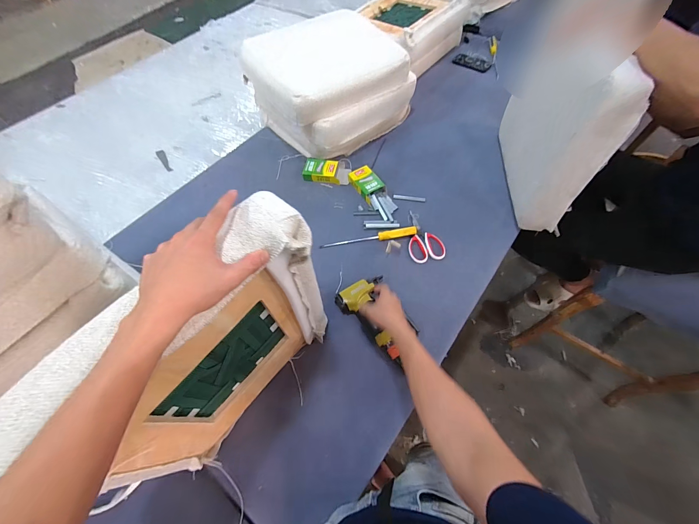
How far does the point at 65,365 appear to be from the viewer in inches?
11.34

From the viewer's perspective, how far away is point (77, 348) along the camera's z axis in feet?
0.97

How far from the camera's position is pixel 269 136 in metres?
1.14

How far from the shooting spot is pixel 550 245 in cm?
112.2

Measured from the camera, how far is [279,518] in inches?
22.28

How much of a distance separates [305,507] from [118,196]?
49.23 inches

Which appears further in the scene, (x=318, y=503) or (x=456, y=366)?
(x=456, y=366)

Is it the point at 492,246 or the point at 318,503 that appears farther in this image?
the point at 492,246

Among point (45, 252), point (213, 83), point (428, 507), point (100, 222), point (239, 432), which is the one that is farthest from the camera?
point (213, 83)

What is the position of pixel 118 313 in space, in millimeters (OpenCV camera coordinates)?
(-244, 54, 313)

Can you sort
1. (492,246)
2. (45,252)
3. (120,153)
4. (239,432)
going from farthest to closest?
1. (120,153)
2. (492,246)
3. (239,432)
4. (45,252)

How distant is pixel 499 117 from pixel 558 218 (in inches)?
20.30

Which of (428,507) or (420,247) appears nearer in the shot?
(428,507)

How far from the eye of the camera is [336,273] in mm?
825

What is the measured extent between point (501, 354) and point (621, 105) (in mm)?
1104

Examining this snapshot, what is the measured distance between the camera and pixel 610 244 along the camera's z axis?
1.00 meters

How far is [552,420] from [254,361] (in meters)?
1.27

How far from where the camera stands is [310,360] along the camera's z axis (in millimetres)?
709

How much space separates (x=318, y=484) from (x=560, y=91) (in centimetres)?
95.2

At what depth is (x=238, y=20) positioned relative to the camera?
1947 mm

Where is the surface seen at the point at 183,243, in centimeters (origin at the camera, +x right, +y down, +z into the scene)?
(-17.4, -1.9, 31.2)

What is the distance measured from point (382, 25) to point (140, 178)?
1.17 m

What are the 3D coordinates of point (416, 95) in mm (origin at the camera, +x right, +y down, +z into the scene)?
(271, -680, 1211)
